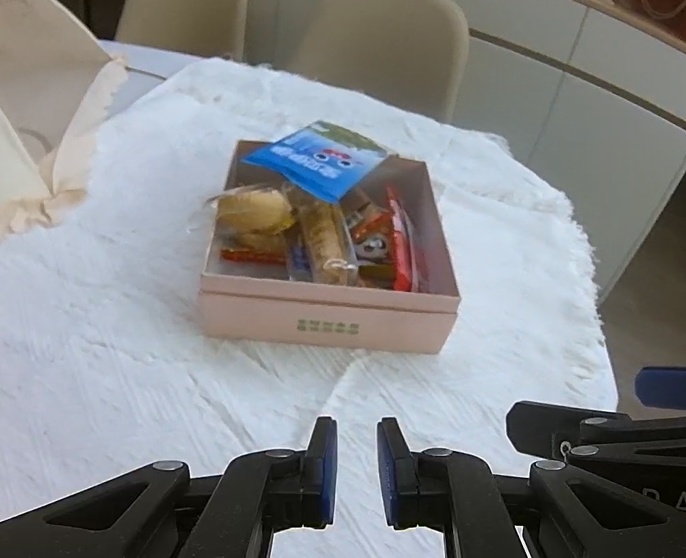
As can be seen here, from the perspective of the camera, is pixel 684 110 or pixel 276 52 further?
pixel 276 52

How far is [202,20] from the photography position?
50.94 inches

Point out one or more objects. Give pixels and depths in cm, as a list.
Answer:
- pink cardboard box (326, 317): 38.7 cm
- blue packet (316, 162): 43.3 cm

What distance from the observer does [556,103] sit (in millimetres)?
1233

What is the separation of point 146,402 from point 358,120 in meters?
0.482

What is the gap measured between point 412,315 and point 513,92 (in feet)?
3.609

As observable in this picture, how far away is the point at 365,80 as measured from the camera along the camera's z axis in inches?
42.77

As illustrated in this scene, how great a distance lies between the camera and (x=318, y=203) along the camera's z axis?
445 millimetres

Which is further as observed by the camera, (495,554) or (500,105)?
(500,105)

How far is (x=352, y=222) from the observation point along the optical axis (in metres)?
0.460

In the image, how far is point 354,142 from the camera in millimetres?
481

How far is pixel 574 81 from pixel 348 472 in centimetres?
122.2

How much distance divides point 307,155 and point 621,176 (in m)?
1.176

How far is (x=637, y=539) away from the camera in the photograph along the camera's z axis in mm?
61

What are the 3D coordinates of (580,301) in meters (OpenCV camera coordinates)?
(0.250, 0.022, 0.499)

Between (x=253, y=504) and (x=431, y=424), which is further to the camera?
(x=431, y=424)

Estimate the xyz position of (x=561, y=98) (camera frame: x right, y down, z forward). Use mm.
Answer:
(575, -487, 1220)

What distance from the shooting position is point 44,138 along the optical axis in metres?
0.583
